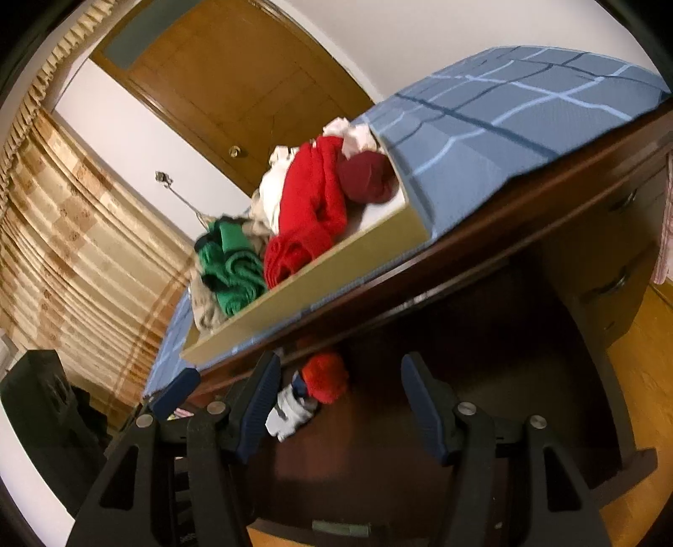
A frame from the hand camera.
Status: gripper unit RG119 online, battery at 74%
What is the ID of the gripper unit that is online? The gripper unit's ID is RG119.
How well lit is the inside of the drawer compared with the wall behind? Much darker than the wall
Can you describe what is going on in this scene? A gripper with two dark jaws is positioned over an open dark wooden drawer that holds a red bundle and a grey and white one. Above it, a shallow box of rolled and folded fabric items in red, green, white and beige sits on a blue checked cloth. A wooden door and a patterned curtain are in the background, and the whole view is tilted.
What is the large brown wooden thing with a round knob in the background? A door
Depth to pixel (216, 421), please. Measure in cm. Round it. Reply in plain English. Maybe 6 cm.
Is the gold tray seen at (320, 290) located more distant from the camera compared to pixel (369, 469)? No.
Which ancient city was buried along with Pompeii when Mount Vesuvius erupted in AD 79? Herculaneum
